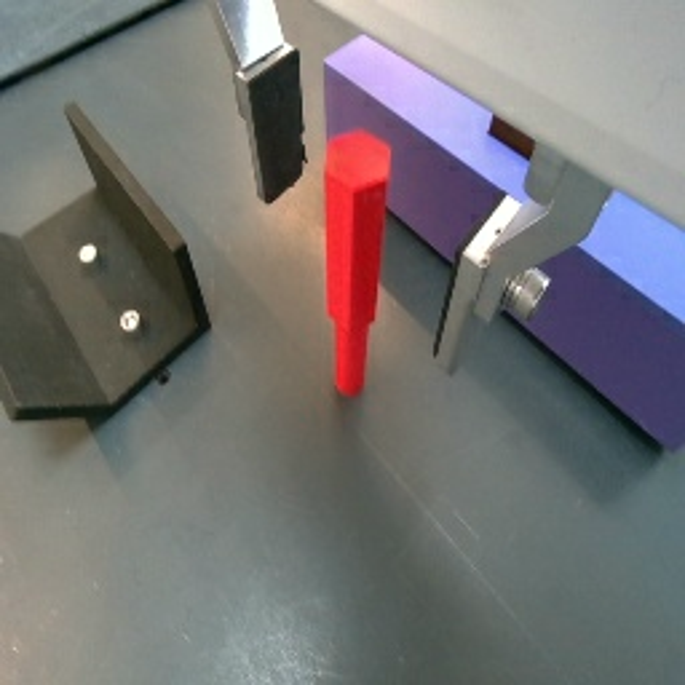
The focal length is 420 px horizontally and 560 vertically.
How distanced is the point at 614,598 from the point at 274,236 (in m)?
0.214

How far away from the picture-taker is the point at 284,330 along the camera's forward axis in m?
0.224

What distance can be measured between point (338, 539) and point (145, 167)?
0.230 meters

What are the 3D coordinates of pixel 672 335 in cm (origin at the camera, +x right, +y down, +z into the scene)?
(13.3, -0.2, 16.2)

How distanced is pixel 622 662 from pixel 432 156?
182mm

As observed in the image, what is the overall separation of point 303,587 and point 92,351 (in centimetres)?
13.9

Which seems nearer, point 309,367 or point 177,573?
point 177,573

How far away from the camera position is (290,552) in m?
0.175

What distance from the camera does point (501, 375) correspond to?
211 mm

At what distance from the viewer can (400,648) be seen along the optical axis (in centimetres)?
15.9

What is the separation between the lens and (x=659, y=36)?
5.2cm

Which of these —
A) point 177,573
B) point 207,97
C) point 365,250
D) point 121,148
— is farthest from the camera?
point 207,97

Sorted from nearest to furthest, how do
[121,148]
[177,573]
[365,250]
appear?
[365,250], [177,573], [121,148]

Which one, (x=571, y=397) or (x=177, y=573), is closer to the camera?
(x=177, y=573)

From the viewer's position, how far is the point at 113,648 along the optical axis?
159 mm

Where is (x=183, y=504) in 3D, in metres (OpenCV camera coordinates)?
(-0.067, 0.054, 0.184)

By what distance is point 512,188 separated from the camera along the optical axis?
192mm

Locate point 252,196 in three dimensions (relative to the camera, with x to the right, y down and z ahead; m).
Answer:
(-0.053, -0.071, 0.271)

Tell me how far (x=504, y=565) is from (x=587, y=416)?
0.241 ft

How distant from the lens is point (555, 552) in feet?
0.568

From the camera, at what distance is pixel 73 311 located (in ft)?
0.732

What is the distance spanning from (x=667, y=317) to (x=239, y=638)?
0.625ft

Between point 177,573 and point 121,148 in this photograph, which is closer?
point 177,573
